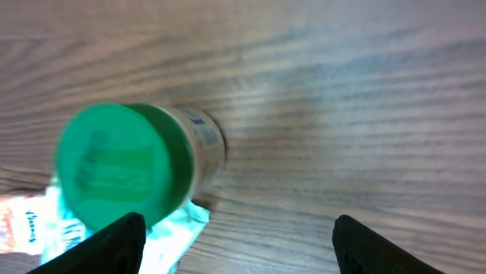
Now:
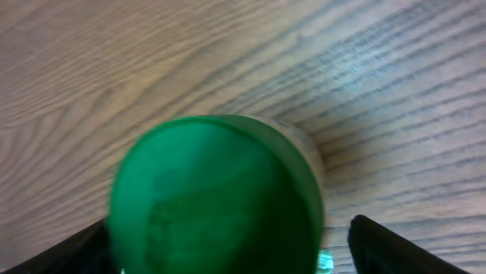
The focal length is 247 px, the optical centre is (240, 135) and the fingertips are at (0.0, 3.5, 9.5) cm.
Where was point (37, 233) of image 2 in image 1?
out of view
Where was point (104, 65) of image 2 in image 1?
[82, 18]
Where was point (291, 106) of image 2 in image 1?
[218, 106]
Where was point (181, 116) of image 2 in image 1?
[137, 85]
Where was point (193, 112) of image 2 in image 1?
[146, 85]
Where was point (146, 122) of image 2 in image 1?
[108, 79]
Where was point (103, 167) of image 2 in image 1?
[62, 104]
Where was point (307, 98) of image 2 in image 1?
[230, 104]
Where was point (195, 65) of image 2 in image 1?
[158, 49]
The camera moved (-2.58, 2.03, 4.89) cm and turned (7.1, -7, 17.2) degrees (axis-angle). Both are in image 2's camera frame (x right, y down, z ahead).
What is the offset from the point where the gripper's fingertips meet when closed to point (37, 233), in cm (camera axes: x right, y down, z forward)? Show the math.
Match in image 1: out of view, so can't triangulate
Depth ~ 21.8 cm
Right of the camera ~ -18.1 cm
Down from the camera ~ 8.7 cm
From the fingertips = (right, down, depth) - fingertips = (-18.1, 8.7, 21.8) - (0.0, 3.5, 9.5) = (-18.1, 5.2, 12.3) cm
Is that point where the fingertips would close? no
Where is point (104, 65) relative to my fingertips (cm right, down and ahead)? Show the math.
Match in image 1: (82, 18)
Lens distortion: small
With the camera's turn undone = (82, 18) rotated by (-7.1, 7, -17.2) degrees = (106, 101)
Disparity in y = 101 - 65 = 36 px
Pixels from centre = 101 - 135 = -34 px
Depth = (focal length * move down - pixels from centre * move ahead) / disparity = (247 * 2.03 - (-34) * 4.89) / 36 = (501.41 - (-166.26)) / 36 = 667.67 / 36 = 18.5 cm
Right of the camera = (x - centre x) * depth / focal length = (104 - 240) * 18.5 / 247 = -10.2 cm
Down from the camera = (y - centre y) * depth / focal length = (65 - 135) * 18.5 / 247 = -5.2 cm
From the fingertips = (right, down, depth) - fingertips = (-10.2, -5.2, 18.5) - (0.0, 3.5, 9.5) = (-10.2, -8.7, 9.0) cm
Is that point where the fingertips would close? no
